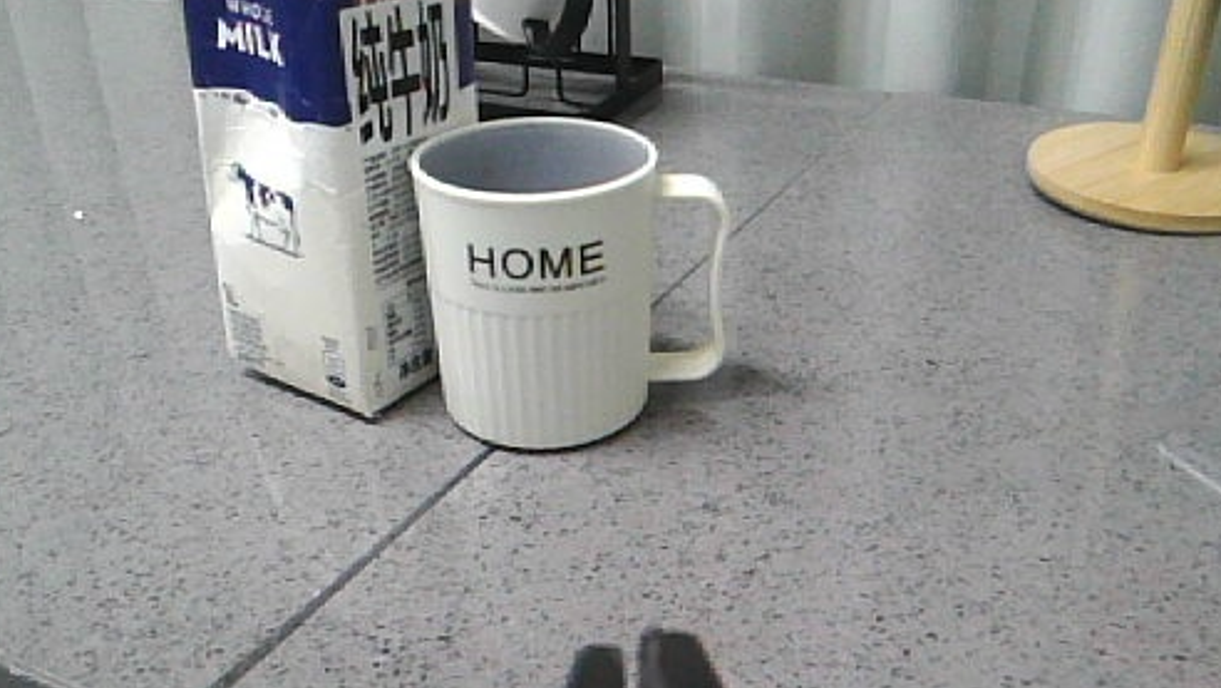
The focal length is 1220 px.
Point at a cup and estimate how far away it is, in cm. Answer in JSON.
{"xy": [534, 207], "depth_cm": 37.6}
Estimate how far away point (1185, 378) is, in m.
0.463
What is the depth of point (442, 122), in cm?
42.6
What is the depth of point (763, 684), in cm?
32.8
